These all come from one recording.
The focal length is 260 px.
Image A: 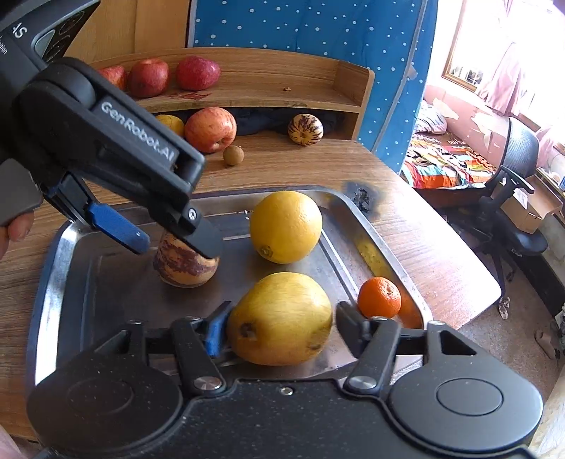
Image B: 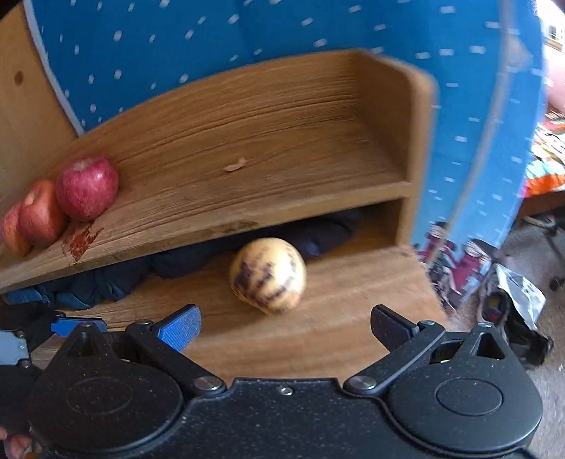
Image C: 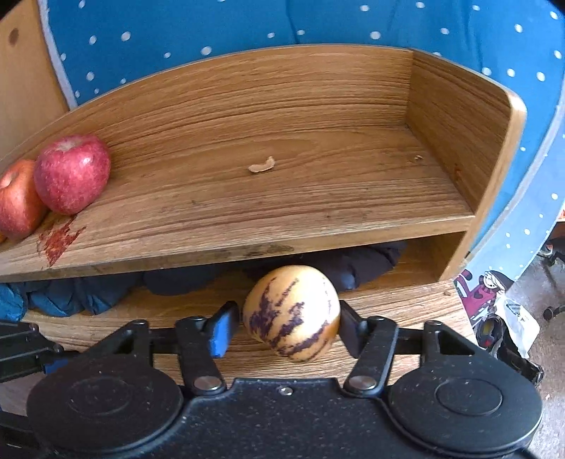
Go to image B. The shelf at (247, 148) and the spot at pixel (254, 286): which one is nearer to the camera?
spot at pixel (254, 286)

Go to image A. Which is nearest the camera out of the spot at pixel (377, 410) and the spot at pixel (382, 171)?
spot at pixel (377, 410)

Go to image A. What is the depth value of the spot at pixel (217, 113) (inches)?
11.9

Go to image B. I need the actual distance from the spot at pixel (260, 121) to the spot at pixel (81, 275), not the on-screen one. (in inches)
9.3

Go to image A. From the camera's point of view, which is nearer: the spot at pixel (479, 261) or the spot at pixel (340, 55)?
spot at pixel (479, 261)

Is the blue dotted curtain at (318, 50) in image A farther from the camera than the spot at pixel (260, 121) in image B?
yes

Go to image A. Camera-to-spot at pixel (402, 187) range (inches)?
14.0

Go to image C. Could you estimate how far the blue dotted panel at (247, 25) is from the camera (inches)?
5.4

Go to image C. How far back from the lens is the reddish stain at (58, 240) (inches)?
5.7

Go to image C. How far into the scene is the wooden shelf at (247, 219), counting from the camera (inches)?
5.3

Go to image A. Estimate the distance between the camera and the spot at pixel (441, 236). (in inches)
11.4

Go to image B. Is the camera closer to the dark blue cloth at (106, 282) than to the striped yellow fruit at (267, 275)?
no

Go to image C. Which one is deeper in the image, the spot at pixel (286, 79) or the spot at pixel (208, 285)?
spot at pixel (208, 285)

